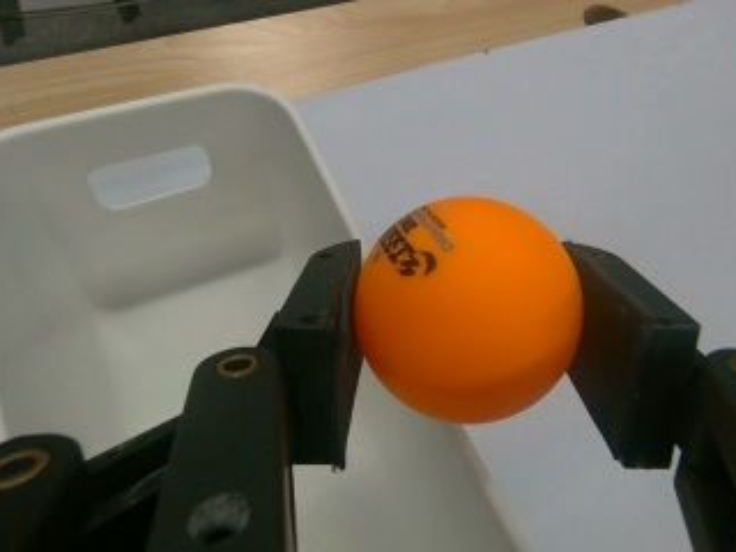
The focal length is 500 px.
The bin at (24, 302) is at a depth of 0.161 m.
The spot at (596, 28) is at a depth of 0.368 m.
The spot at (102, 123) is at a depth of 0.163 m.
The spot at (277, 37) is at a depth of 0.367 m.
The spot at (189, 109) is at a depth of 0.171 m.
